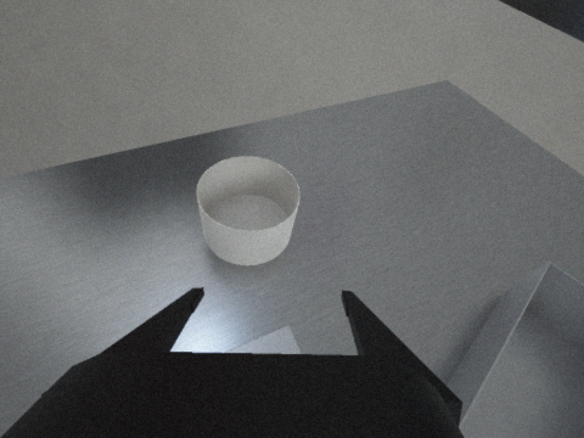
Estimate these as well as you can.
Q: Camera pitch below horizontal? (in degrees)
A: 51 deg
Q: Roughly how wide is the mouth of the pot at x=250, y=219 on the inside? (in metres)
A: 0.13 meters
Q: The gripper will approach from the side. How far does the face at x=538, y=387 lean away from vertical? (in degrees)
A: 90 deg
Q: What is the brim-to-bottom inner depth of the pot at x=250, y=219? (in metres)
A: 0.07 meters
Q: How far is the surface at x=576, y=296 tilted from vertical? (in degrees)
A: 0 deg
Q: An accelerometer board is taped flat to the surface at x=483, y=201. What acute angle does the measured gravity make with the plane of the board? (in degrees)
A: 90 deg
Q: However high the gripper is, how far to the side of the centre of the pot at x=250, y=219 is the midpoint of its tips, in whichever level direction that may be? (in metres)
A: 0.21 meters
